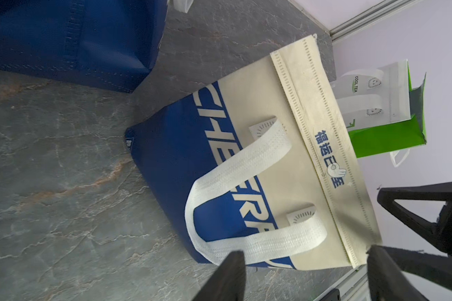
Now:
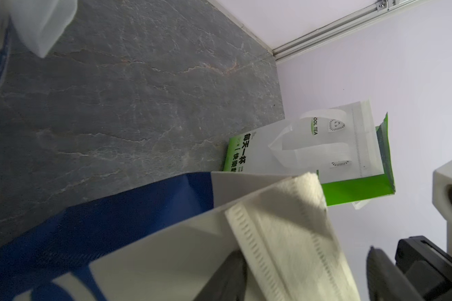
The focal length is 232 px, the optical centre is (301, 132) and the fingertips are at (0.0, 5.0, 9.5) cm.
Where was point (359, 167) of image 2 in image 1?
[389, 114]
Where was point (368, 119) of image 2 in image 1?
[403, 76]
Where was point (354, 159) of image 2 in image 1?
[386, 109]
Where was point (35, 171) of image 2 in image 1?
[169, 99]
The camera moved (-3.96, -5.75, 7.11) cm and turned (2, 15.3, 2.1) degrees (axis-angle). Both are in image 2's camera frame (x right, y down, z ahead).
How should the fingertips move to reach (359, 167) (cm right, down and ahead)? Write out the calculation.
Match in image 1: (389, 114)
Lens distortion: small, but non-square pixels can throw off triangulation
Estimated depth ~ 30.1 cm
Right of the camera ~ 7.5 cm
Down from the camera ~ 4.2 cm
Offset = (right, down, depth) - fingertips = (7.5, 4.2, 30.1) - (0.0, 5.0, 9.5) = (7.5, -0.8, 20.6) cm
Would closing now pinch that exact spot? no
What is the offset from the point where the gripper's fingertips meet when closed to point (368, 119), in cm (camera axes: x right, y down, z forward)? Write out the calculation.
Match in image 1: (403, 76)
Lens distortion: small
Without the rotation = (403, 76) rotated by (-2, -15.3, -2.1) degrees = (333, 86)
Parallax in x = 333 - 368 = -35 px
Pixels from centre = 333 - 301 = 32 px
Depth = (focal length * move right - pixels from centre * move ahead) / parallax = (232 * (-3.96) - 32 * 7.11) / (-35) = (-918.72 - 227.52) / (-35) = -1146.24 / (-35) = 32.7 cm
Right of the camera ~ 9.3 cm
Down from the camera ~ -1.7 cm
Offset = (right, down, depth) - fingertips = (9.3, -1.7, 32.7) - (0.0, 5.0, 9.5) = (9.3, -6.7, 23.2) cm
Would closing now pinch that exact spot? no
